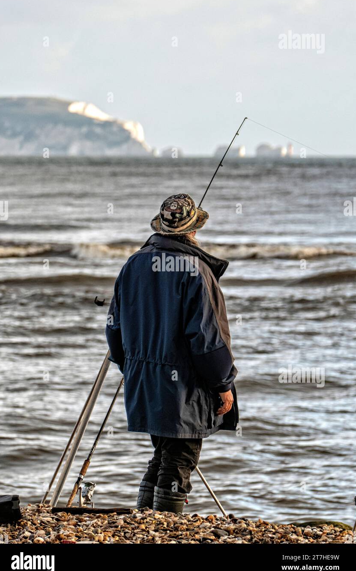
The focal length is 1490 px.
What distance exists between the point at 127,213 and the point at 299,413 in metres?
50.1

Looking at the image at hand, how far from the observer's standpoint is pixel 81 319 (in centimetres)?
2204

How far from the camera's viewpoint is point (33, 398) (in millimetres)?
13982

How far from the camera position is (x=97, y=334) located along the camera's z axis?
1980 centimetres

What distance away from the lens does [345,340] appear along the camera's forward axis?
61.6 ft

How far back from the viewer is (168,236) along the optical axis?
22.7 ft

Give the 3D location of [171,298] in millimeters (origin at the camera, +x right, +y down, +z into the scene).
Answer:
(-31, 60, 6633)

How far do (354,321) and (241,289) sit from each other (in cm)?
665

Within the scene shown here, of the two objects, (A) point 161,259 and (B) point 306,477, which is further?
(B) point 306,477

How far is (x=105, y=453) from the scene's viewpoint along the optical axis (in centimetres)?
1166

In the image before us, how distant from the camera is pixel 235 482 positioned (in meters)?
10.6

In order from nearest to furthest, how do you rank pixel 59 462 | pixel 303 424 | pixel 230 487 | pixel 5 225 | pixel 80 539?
pixel 80 539 < pixel 59 462 < pixel 230 487 < pixel 303 424 < pixel 5 225

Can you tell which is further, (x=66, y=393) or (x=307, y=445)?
(x=66, y=393)

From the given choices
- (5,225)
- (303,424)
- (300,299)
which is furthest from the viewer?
(5,225)

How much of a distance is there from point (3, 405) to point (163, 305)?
706 centimetres

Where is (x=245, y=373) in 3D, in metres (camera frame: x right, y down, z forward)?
(0.71, 0.92, 15.62)

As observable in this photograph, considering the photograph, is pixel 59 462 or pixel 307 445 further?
pixel 307 445

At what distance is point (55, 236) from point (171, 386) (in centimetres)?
4115

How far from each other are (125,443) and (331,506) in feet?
8.75

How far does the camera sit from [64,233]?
4899 centimetres

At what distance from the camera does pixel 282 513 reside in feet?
31.8

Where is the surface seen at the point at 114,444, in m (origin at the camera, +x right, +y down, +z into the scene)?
(-0.51, 1.29, 12.08)

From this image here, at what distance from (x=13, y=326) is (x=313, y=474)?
34.7ft
